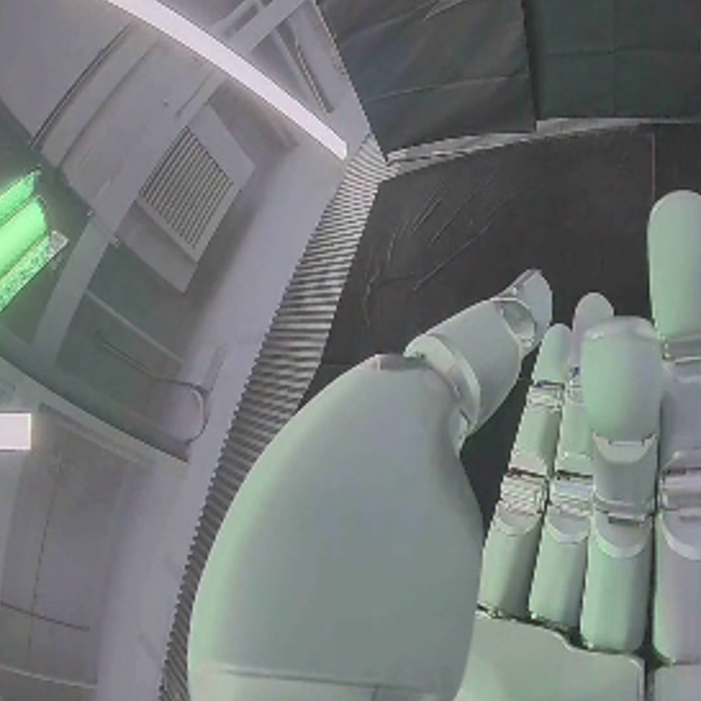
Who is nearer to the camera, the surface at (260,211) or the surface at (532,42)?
The surface at (532,42)
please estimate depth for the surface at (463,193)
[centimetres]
About 114 cm
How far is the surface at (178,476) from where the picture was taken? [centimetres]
About 148 cm
